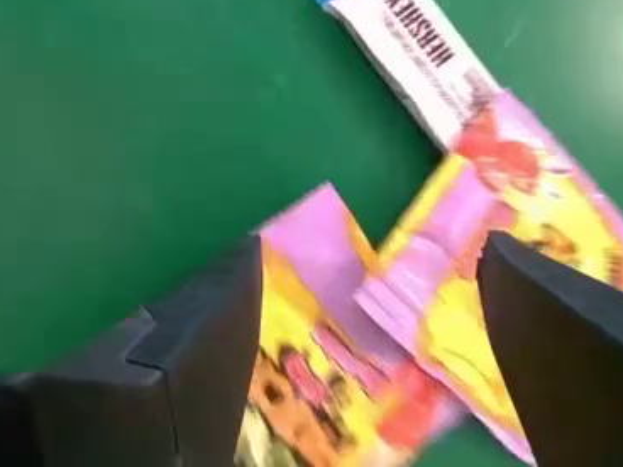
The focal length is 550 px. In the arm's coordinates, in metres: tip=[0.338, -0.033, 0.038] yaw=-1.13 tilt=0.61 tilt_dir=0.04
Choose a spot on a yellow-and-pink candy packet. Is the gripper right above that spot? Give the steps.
Yellow-and-pink candy packet: pixel (508, 185)
Spot straight below the gripper: (328, 259)
Offset right in the picture ≈ 0.053 m
Offset up in the picture ≈ 0.021 m
Picture right, in the arm's axes = (cos(yaw), sin(yaw)) = (cos(-1.13), sin(-1.13)) = (0.427, -0.904)
Picture up, in the arm's axes = (-sin(yaw), cos(yaw)) = (0.904, 0.427)
Move = offset right × picture right + offset up × picture up = 0.053 × (0.427, -0.904) + 0.021 × (0.904, 0.427) = (0.042, -0.039) m
Target = tip + move = (0.338, -0.033) + (0.042, -0.039) = (0.380, -0.072) m
Distance to move = √(0.042² + (-0.039)²) = 0.057 m
Lined up (within 0.02 m)? 0.057 ≥ 0.02, so no
